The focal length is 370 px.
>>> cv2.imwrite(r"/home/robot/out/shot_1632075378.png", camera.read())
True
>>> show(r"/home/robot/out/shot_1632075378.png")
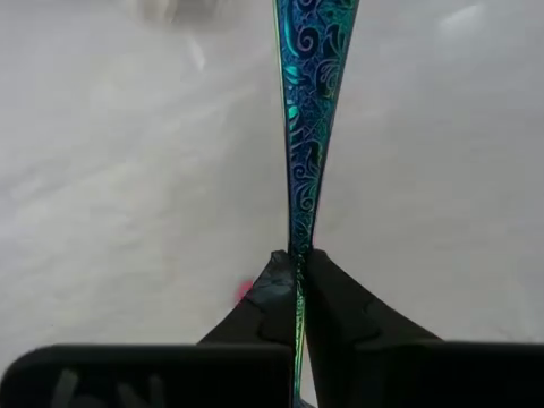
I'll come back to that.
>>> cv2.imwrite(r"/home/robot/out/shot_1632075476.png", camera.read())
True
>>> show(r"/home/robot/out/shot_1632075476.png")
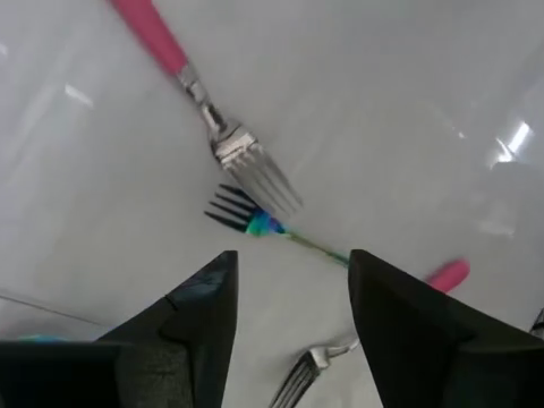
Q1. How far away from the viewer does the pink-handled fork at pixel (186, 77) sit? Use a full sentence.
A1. The photo places the pink-handled fork at pixel (186, 77) at a depth of 19 cm.

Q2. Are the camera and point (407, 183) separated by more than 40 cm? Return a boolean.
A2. false

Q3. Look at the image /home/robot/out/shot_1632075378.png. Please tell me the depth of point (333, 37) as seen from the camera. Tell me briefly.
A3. Point (333, 37) sits 8 cm from the camera.

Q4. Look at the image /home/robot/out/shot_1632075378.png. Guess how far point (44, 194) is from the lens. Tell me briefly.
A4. Point (44, 194) appears at a camera distance of 18 cm.

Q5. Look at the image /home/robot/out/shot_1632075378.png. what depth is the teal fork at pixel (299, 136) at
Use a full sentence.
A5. Relative to the camera, the teal fork at pixel (299, 136) sits at a depth of 9 cm.

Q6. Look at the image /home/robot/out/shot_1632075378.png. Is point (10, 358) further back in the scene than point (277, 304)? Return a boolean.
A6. true

